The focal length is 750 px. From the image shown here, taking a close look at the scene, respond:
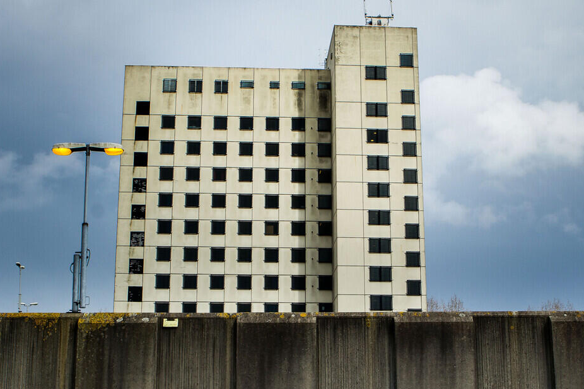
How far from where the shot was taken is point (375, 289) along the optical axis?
75.4m

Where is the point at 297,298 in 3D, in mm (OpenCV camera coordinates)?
(557, 10946, 78758)

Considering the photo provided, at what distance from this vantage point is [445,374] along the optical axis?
8.59 meters

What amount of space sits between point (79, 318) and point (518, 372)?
512 cm

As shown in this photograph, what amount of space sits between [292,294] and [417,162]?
63.0 ft

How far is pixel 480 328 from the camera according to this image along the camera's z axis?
8798 millimetres

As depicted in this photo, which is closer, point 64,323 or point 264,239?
point 64,323

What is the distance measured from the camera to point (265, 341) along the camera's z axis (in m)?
8.50

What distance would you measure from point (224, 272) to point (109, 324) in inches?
2788

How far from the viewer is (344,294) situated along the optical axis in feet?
247

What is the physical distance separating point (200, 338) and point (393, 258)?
227 feet

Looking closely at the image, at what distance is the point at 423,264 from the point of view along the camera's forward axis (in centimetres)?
7679

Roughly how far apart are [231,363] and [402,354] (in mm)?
1939

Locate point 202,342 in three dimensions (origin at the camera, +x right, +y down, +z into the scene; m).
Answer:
(-1.03, 1.69, 8.55)

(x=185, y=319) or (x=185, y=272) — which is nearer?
(x=185, y=319)

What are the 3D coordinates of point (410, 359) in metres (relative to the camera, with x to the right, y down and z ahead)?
(1.34, 1.88, 8.55)

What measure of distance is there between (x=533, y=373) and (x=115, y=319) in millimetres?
4887

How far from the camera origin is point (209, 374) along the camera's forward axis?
8.49 m

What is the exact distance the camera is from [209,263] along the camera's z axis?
79169 millimetres

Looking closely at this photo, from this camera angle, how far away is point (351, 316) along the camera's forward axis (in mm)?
8605
